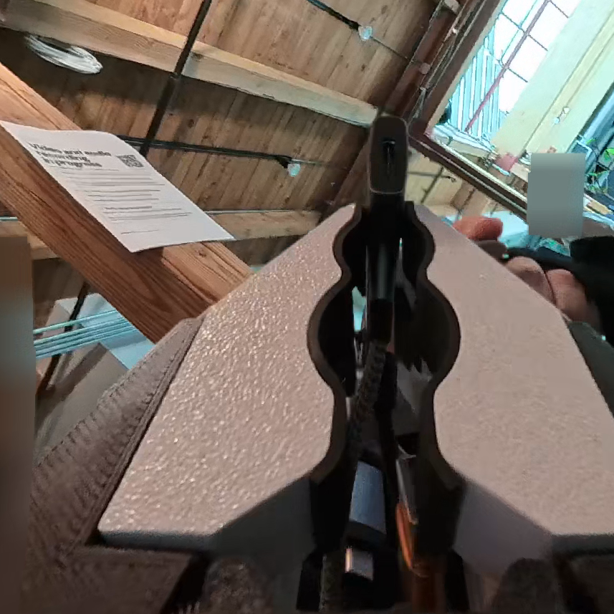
Determine the distance from the surface at [456, 394] to the surface at [205, 205].
4.75 metres

Report the depth value at the surface at [205, 205].
4.69 metres

What's the depth to the surface at [51, 142]?
1.25 metres

